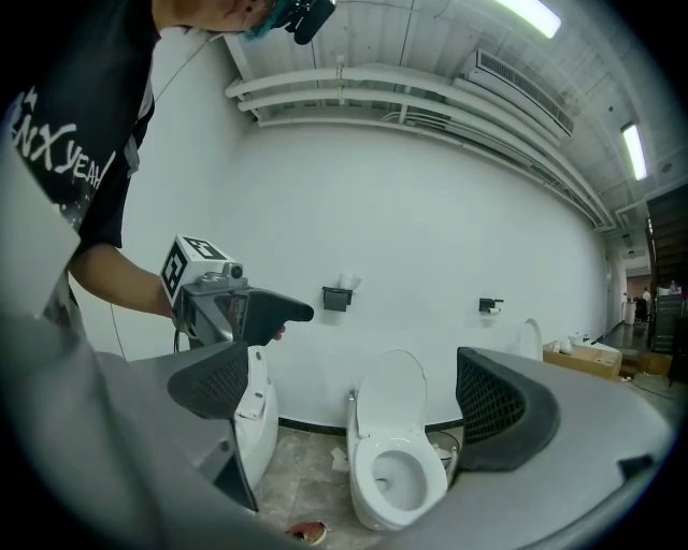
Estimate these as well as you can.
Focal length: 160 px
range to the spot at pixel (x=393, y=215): 112.8 cm
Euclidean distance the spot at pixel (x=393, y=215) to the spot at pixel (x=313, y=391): 137.7 cm
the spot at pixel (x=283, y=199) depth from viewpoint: 115.5 cm
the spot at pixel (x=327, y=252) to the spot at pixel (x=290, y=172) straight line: 77.1 cm
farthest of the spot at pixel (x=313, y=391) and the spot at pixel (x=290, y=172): the spot at pixel (x=290, y=172)
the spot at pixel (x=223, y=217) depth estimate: 114.3 cm
